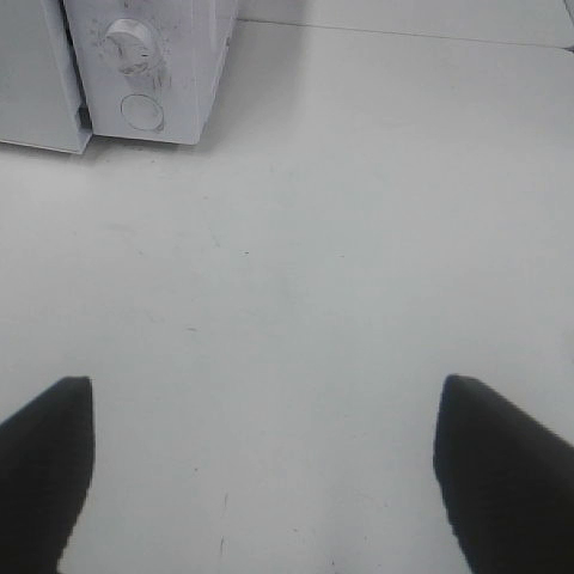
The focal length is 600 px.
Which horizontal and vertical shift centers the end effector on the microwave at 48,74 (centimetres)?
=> 16.6cm left; 4.2cm up.
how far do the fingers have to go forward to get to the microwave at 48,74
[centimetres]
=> Around 40.4cm.
